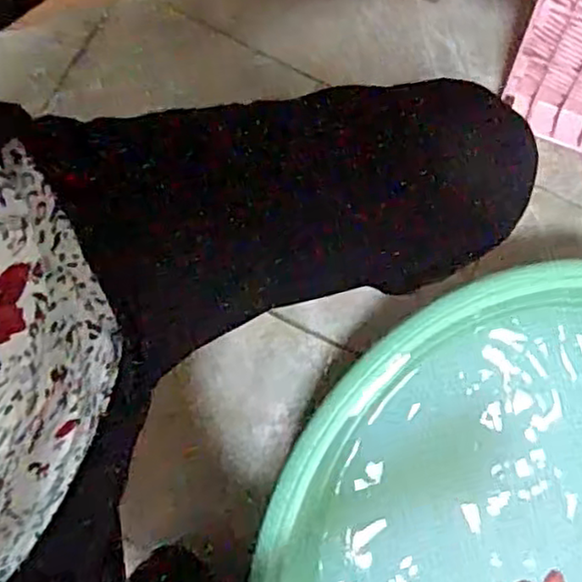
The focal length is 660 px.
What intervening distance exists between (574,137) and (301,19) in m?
0.433

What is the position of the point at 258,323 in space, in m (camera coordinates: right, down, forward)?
(-0.030, 0.035, 0.887)

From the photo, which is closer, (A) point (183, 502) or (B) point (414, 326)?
(B) point (414, 326)

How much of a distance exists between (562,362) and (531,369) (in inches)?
1.49

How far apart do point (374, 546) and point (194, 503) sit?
221 millimetres

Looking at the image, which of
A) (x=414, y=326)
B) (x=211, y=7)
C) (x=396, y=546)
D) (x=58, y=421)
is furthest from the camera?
(x=211, y=7)

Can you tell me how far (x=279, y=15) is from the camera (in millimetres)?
939

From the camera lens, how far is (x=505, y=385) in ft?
2.552

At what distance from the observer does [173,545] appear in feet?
2.853

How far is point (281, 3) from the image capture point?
92.9cm

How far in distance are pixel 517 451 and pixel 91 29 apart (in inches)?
31.32

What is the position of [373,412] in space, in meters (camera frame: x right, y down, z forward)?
(0.101, 0.133, 0.778)

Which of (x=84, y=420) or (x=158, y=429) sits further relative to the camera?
(x=158, y=429)

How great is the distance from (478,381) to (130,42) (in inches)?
26.34

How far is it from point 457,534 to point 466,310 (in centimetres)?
30.2

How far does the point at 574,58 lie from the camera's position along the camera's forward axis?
27.60 inches

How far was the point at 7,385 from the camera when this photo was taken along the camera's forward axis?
325 mm

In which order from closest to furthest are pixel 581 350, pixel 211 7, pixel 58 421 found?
pixel 58 421 < pixel 581 350 < pixel 211 7

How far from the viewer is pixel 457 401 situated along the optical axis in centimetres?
79.0

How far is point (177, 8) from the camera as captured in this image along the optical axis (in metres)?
0.937

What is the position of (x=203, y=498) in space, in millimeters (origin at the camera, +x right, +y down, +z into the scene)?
(-88, 237, 884)

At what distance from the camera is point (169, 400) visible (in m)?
0.902
